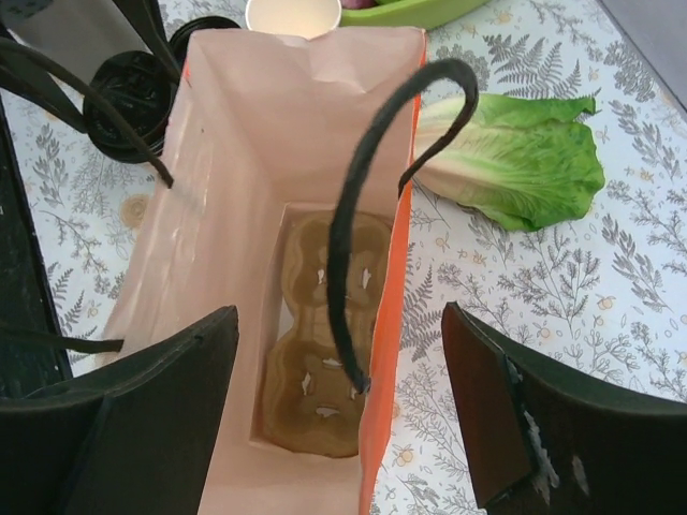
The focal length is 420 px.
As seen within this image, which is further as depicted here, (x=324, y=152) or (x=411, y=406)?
(x=411, y=406)

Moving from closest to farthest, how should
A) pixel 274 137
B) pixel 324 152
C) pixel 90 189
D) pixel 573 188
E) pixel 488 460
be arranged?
pixel 488 460 → pixel 274 137 → pixel 324 152 → pixel 573 188 → pixel 90 189

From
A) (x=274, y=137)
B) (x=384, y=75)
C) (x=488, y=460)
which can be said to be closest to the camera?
(x=488, y=460)

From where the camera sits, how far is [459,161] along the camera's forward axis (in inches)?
14.93

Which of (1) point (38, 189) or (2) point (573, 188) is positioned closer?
(2) point (573, 188)

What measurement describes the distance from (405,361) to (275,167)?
221mm

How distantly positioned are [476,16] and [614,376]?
0.427 metres

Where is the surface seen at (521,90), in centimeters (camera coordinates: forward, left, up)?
(47.3, -20.1, 19.4)

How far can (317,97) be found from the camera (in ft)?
0.747

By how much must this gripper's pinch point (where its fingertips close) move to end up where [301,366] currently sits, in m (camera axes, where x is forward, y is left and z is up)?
(0.244, 0.039, -0.078)

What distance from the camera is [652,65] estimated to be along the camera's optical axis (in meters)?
0.473

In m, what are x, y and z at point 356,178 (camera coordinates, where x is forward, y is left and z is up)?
(0.069, -0.002, 0.014)

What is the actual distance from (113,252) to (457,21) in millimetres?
477

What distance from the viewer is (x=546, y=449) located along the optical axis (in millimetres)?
75

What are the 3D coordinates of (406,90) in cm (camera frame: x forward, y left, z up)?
(7.1, -1.0, 2.9)

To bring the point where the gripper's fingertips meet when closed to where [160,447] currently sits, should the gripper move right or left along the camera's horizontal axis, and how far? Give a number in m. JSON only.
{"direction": "left", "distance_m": 0.037}

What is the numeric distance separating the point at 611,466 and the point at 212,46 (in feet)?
0.711

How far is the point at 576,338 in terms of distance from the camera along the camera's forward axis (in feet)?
1.332

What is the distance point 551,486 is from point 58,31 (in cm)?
54.1

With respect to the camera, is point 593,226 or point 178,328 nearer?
point 178,328

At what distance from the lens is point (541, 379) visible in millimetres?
84

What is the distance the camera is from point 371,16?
1.362 ft

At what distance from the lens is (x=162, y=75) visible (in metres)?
0.313

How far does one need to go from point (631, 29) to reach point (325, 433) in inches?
22.10

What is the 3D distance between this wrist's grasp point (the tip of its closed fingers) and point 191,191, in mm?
110

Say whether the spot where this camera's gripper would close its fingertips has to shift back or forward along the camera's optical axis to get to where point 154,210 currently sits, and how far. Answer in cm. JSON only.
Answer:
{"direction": "forward", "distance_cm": 3.5}

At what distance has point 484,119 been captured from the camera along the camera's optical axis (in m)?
0.369
